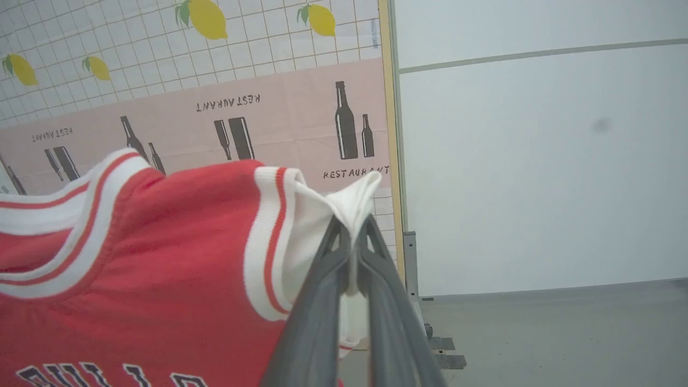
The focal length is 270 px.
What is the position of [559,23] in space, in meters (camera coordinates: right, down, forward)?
(0.579, -0.458, 0.691)

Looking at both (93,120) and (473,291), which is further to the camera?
(473,291)

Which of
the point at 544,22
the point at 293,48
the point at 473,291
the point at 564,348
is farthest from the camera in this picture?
the point at 473,291

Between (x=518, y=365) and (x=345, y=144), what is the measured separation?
848mm

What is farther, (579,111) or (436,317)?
(436,317)

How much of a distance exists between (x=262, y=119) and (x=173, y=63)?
10.08 inches

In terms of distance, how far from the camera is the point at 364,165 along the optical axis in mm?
693

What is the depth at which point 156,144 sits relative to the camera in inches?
28.89

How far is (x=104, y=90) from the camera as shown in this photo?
27.16 inches

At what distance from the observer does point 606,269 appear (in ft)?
3.04

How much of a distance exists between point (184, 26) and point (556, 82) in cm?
99.5

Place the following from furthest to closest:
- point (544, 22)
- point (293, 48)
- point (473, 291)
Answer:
point (473, 291)
point (544, 22)
point (293, 48)

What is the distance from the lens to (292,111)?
0.67 metres

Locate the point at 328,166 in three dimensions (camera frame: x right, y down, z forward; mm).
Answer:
(-43, -69, 710)

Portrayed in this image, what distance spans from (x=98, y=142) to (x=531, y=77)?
4.151 ft

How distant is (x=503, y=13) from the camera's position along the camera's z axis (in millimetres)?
698

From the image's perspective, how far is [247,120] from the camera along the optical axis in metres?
0.69

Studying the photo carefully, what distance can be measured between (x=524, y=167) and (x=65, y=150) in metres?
1.42

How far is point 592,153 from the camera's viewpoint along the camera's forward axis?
0.80 meters

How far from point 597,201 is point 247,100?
1.12 meters

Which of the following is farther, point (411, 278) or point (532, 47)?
point (411, 278)

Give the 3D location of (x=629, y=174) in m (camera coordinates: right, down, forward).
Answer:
(0.896, -0.058, 0.804)

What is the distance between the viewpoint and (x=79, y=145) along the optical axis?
0.76 metres
